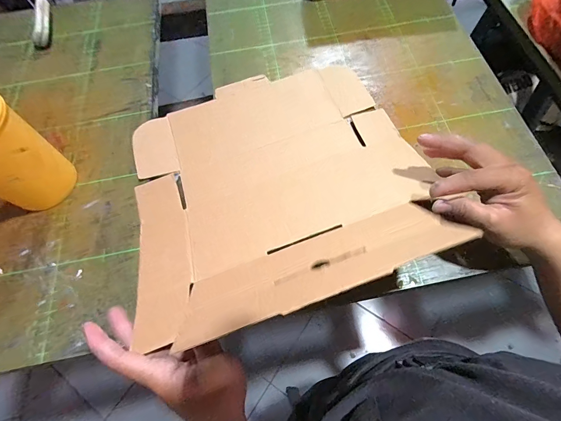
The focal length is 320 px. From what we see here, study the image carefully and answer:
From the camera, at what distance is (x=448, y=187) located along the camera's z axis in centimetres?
26.8

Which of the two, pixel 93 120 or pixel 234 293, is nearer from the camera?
pixel 234 293

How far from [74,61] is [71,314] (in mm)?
382

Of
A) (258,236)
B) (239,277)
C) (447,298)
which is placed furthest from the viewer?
(447,298)

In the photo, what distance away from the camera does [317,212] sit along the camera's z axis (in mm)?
330

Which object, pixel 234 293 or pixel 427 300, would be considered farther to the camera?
pixel 427 300

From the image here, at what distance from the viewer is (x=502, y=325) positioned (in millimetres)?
906

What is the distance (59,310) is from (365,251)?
12.44 inches

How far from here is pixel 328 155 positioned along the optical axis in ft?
1.270

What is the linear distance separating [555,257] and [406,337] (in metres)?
0.965

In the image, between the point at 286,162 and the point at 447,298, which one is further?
the point at 447,298

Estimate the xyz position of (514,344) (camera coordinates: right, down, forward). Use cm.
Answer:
(71.4, 40.9, 90.4)

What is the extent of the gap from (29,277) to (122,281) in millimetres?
101

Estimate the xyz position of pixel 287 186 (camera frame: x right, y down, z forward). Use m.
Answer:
(0.009, -0.027, 0.363)

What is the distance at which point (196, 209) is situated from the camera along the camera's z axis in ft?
1.218

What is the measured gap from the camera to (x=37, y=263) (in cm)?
36.7

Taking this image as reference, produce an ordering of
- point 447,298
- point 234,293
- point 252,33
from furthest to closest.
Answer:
point 447,298, point 252,33, point 234,293

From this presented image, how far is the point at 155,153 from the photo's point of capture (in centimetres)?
41.9

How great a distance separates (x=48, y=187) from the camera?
14.95 inches

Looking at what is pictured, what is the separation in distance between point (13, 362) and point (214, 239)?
21.8cm

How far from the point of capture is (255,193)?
0.368 metres

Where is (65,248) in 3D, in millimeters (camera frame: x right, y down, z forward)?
(-233, 42, 369)

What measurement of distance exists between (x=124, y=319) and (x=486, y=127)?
0.459 meters
